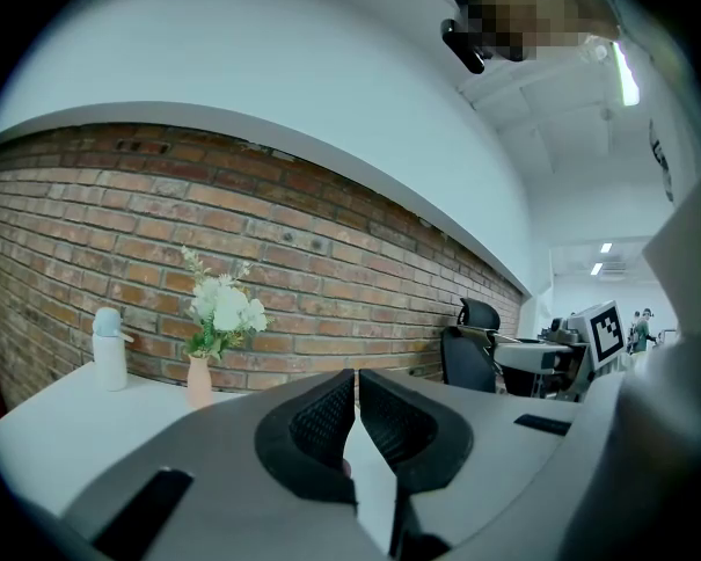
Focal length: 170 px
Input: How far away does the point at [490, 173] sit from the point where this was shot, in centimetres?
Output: 88.9 cm
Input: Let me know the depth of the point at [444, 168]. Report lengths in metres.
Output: 0.595 m
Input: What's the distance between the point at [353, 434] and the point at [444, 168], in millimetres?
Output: 940 mm
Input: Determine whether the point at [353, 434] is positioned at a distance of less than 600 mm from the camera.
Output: yes
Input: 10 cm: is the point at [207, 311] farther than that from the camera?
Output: yes
